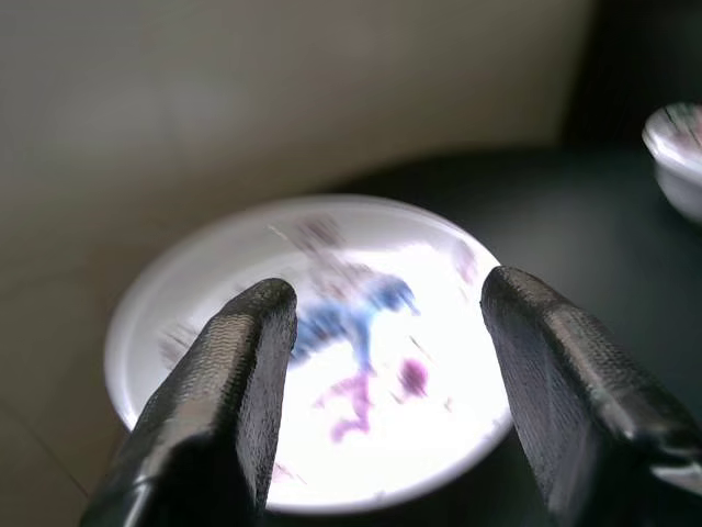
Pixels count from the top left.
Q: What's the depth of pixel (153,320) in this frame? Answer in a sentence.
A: Pixel (153,320) sits about 24.3 cm away.
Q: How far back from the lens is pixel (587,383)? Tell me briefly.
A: Roughly 6.1 cm from the viewpoint.
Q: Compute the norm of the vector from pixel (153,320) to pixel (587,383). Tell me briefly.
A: ~23.0 cm
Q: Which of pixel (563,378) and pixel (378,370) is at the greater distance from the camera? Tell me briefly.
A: Pixel (378,370), I'd say.
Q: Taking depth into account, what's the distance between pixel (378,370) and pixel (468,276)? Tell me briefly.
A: Estimated: 8.2 cm.
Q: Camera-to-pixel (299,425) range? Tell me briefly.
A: Around 21.6 cm.
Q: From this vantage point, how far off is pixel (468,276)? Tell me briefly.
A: About 27.2 cm.
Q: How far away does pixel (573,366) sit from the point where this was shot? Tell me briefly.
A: Looks like 6.4 cm.
